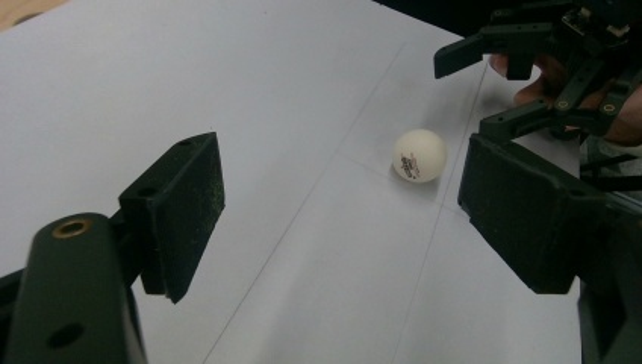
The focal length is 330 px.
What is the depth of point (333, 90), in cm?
30.8
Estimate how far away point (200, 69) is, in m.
0.294
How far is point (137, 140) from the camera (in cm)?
24.0
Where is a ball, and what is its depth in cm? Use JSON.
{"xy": [420, 155], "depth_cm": 23.2}
